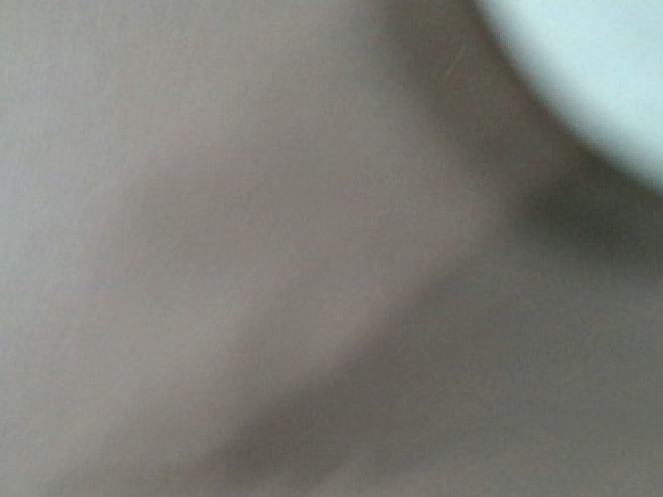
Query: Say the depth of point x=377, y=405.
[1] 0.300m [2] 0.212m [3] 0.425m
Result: 2
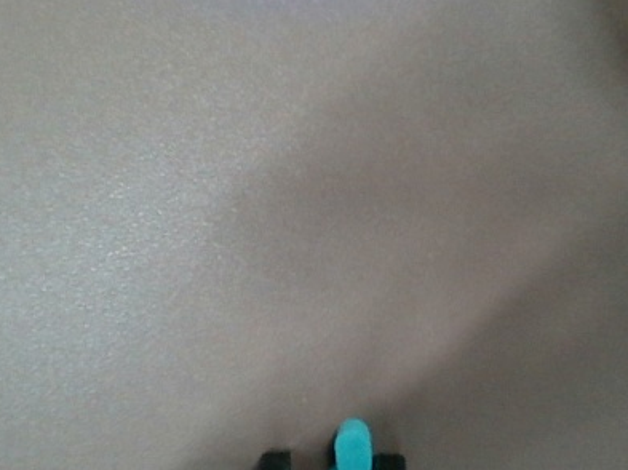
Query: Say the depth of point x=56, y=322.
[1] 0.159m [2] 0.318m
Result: 1
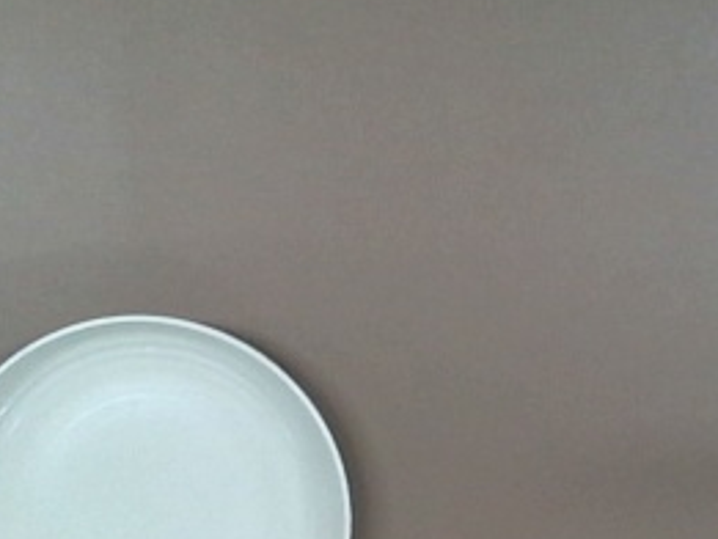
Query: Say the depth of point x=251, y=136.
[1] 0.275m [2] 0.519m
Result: 2
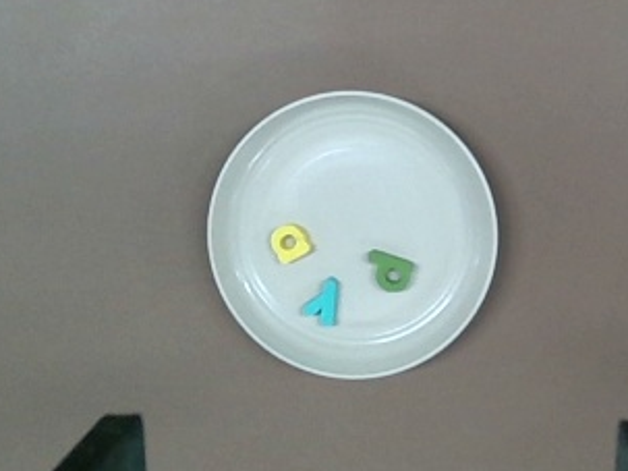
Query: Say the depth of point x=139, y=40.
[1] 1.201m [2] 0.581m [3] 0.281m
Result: 2
